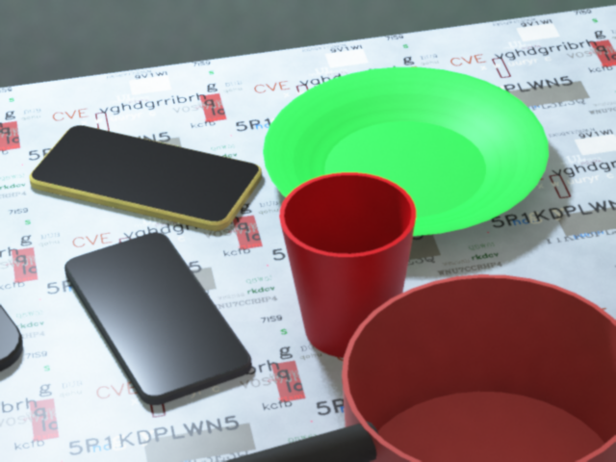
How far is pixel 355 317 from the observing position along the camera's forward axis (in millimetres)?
1210

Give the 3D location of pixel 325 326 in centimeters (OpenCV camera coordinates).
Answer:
(1.1, 6.1, 122.2)

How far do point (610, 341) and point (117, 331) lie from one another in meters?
0.328

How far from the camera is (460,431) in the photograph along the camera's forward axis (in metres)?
1.178

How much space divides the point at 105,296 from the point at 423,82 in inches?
12.52

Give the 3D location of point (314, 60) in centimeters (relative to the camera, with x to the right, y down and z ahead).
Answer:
(0.5, -13.4, 151.0)

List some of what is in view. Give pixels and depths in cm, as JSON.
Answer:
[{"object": "plate", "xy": [414, 141], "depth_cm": 141.4}]

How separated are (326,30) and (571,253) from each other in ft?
1.750

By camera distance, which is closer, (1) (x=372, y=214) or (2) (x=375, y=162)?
(1) (x=372, y=214)

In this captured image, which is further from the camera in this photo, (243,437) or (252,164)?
(252,164)

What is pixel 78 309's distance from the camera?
4.218 feet

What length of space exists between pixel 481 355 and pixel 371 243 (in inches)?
4.62

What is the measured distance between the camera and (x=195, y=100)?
1472 mm

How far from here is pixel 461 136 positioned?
4.651 ft

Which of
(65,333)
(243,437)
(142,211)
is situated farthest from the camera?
(142,211)

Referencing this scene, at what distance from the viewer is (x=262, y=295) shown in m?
1.290

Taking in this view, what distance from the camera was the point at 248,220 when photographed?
1.354 metres

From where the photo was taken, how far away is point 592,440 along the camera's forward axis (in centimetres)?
116.9
